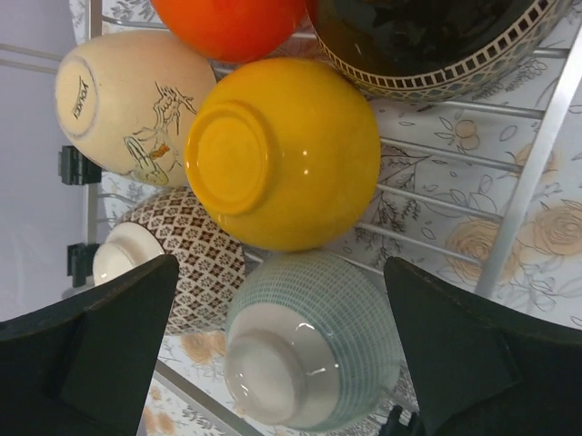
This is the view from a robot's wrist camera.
remaining end effector advance to the dark brown bowl near (409, 50):
2.0 inches
tool tip to the brown-patterned bowl near (170, 222) along axis:
2.5 inches
lateral gap from the fingertips to the dark brown bowl near (409, 50):
1.9 inches to the right
the brown-patterned bowl near (170, 222) side relative to gripper (left/right):
left
